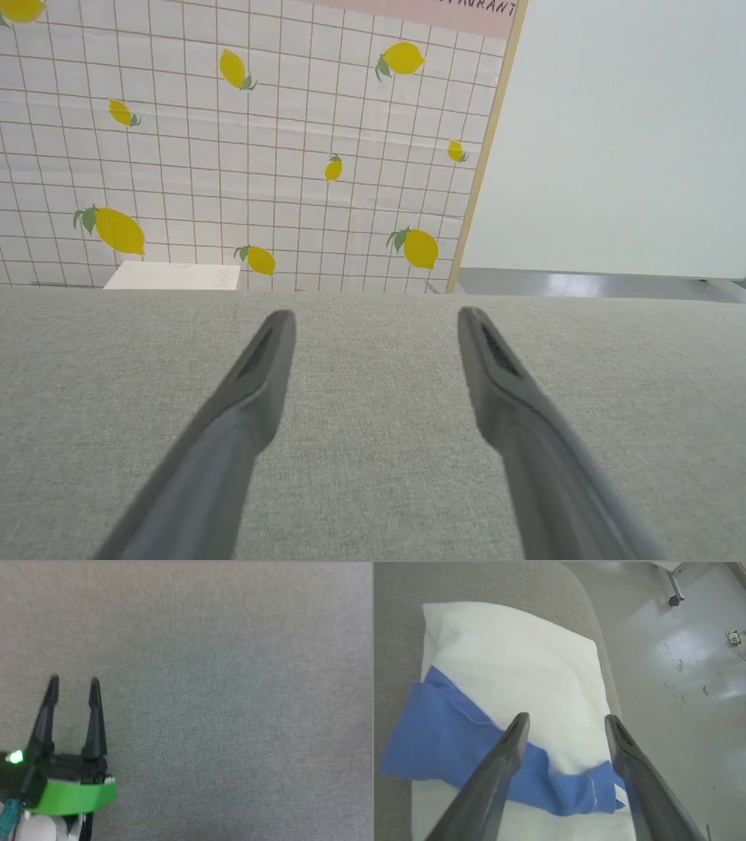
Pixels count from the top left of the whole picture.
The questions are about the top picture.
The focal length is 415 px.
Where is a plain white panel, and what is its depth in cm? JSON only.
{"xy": [652, 127], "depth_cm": 104.0}
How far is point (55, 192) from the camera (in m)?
0.727
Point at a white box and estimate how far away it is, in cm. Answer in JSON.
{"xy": [171, 276], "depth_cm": 78.8}
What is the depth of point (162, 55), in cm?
65.1
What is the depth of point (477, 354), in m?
0.093
